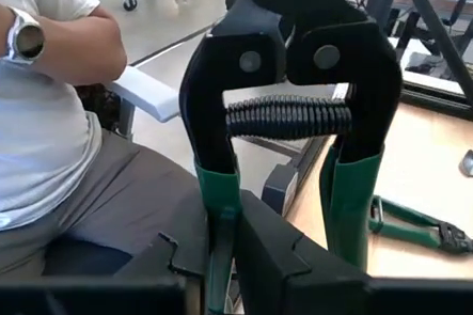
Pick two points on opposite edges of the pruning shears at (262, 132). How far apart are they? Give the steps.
True size ≈ 5.4 cm
Endpoints: (190, 142), (392, 116)
Apparent size = sqrt((392 - 190)^2 + (142 - 116)^2) = 204 px
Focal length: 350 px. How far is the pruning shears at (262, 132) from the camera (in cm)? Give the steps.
Distance from the camera = focal length * true size / apparent size = 350 * 5.4 / 204 = 9.3 cm
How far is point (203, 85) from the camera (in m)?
0.09
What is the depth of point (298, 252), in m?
0.07
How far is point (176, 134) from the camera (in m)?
2.01
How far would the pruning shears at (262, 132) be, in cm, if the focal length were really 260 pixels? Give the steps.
Distance from the camera = focal length * true size / apparent size = 260 * 5.4 / 204 = 6.9 cm
